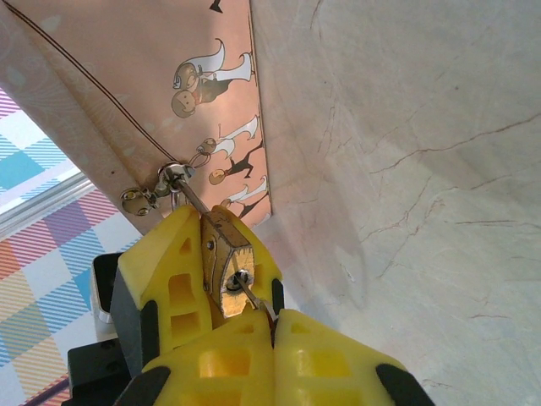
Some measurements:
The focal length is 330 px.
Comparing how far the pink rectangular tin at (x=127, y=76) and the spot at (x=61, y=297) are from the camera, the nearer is the pink rectangular tin at (x=127, y=76).
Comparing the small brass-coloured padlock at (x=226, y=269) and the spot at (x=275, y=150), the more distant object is the spot at (x=275, y=150).
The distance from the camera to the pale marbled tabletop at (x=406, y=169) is 102 millimetres.
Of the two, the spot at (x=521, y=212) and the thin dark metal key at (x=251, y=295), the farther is the thin dark metal key at (x=251, y=295).
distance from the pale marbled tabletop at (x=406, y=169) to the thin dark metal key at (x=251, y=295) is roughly 66 millimetres
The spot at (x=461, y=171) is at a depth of 84 millimetres.
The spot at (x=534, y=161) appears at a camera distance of 67 millimetres.
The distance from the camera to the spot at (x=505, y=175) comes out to 74 millimetres.
